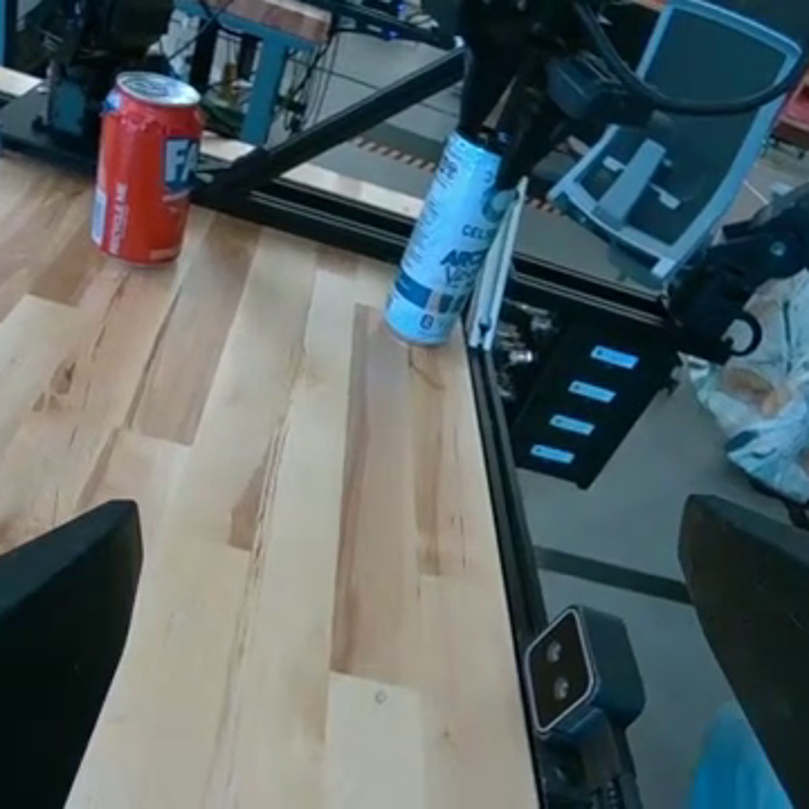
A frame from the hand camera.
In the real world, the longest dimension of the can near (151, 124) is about 12.8 centimeters.
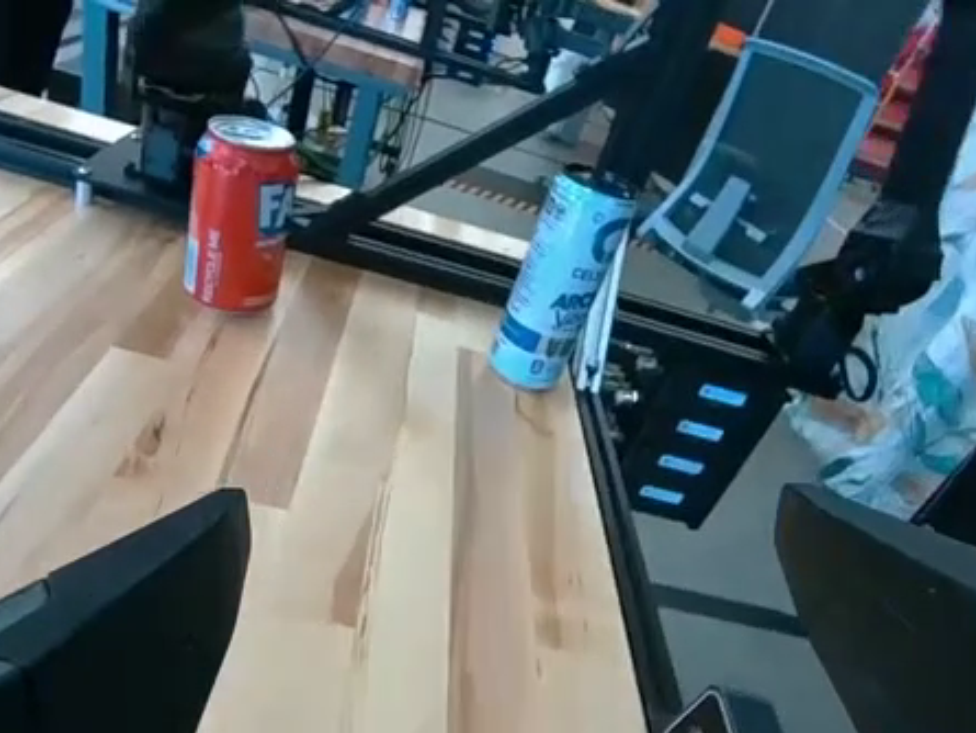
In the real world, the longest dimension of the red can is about 12.8 centimeters.
